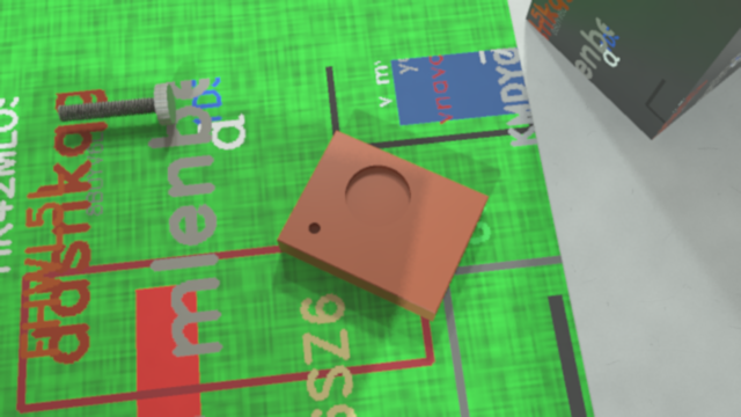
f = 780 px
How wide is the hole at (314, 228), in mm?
5
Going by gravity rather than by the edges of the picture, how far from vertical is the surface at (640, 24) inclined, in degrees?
0
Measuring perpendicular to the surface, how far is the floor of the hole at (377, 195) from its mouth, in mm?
3
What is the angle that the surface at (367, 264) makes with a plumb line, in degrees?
90
